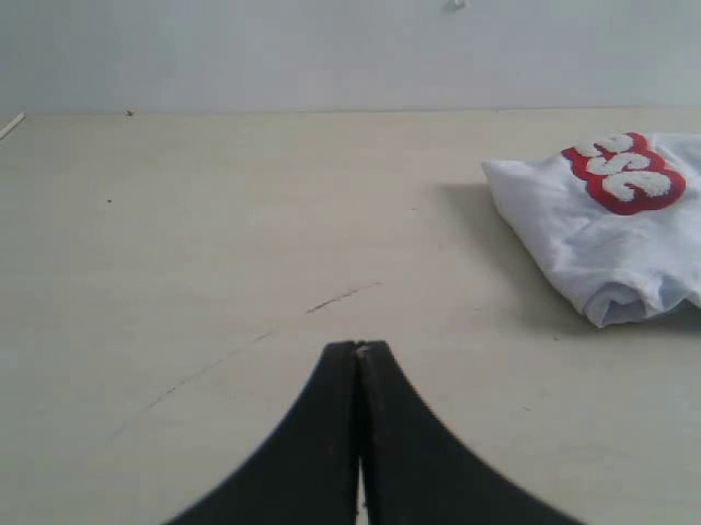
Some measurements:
1000mm — is the surface at (159, 77) closer than that to the camera? yes
The surface at (521, 439) is it farther from camera than the surface at (215, 258)? no
Report the depth value at the surface at (616, 38). approx. 603mm
what is the distance from camera to the surface at (668, 319) minus the distance to the surface at (496, 405) approx. 58mm
How far is the surface at (73, 464) from where the picture was taken? approx. 284mm
What's the 3D distance the surface at (73, 464) to the surface at (668, 319)? approx. 380mm
Report the point-to-point distance between the surface at (496, 405) and the surface at (159, 77). approx. 516mm
Determine the distance from the surface at (616, 38) to the surface at (521, 439). approx. 493mm
